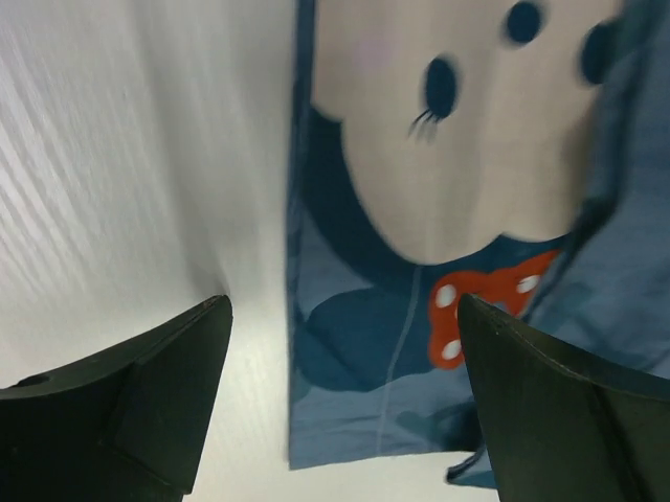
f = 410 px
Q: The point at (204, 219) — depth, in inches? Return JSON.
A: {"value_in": 5.1}
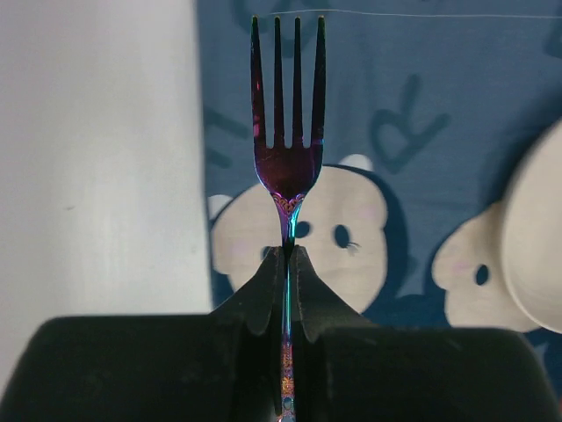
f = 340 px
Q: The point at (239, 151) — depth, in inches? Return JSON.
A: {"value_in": 8.9}
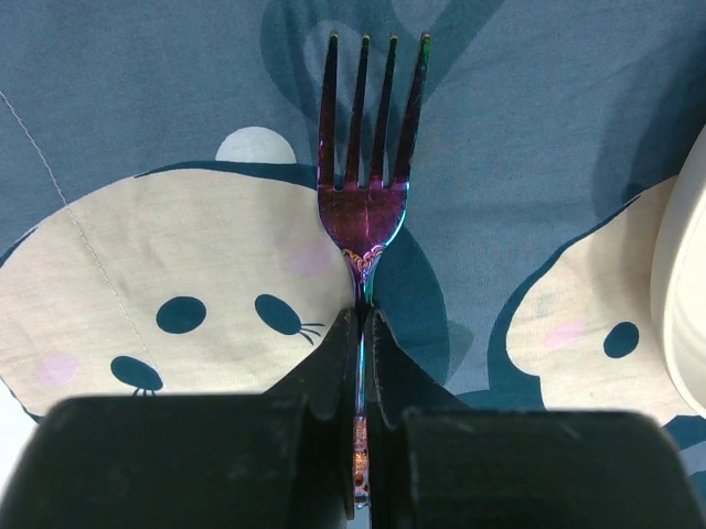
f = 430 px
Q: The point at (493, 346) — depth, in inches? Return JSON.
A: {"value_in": 6.1}
